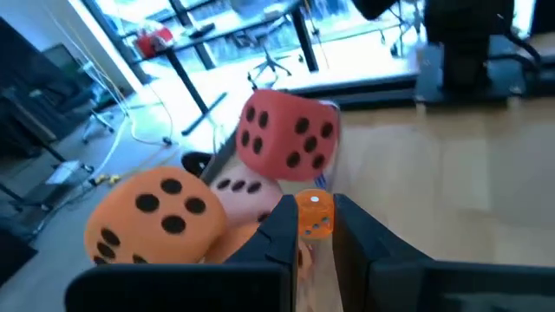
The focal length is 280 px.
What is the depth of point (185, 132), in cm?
285.9
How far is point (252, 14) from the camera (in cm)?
203.2
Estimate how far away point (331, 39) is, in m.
3.043
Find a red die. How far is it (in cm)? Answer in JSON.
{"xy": [286, 137], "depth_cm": 25.8}
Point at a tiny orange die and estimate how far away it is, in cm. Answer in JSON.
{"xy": [314, 215], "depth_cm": 10.1}
